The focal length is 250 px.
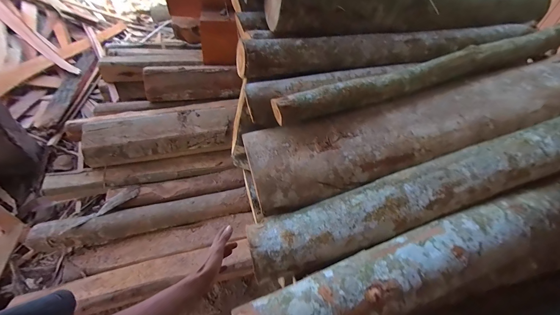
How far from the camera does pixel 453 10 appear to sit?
3.027ft

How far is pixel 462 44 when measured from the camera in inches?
34.40

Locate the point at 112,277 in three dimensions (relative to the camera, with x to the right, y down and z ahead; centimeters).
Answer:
(-63.1, 45.2, 95.4)

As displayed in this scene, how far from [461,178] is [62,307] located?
78.6 cm

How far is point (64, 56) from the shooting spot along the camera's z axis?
197.8cm

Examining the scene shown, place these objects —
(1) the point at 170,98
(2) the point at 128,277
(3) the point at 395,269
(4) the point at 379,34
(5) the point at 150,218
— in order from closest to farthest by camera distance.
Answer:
(3) the point at 395,269 < (4) the point at 379,34 < (2) the point at 128,277 < (5) the point at 150,218 < (1) the point at 170,98

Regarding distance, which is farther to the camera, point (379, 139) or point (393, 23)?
point (393, 23)

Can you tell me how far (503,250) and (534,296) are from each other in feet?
0.955

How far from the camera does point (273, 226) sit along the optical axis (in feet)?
1.996

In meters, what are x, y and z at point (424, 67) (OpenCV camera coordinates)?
(0.422, -0.264, 0.738)

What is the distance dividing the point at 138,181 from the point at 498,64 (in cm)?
142.0

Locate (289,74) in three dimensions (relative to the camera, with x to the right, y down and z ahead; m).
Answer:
(0.030, -0.261, 0.792)

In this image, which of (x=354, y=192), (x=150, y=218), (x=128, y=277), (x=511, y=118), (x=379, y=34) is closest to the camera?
(x=354, y=192)

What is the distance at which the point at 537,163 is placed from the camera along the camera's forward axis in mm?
616

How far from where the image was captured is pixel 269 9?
0.814m

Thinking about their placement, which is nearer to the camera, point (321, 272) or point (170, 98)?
point (321, 272)

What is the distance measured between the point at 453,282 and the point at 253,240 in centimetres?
43.2

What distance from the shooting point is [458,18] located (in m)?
0.956

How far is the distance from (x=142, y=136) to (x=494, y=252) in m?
1.238

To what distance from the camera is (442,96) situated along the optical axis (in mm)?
755

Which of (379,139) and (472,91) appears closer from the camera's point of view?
(379,139)

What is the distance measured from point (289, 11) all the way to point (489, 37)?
2.371ft

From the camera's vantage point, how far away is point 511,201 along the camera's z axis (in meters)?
0.611
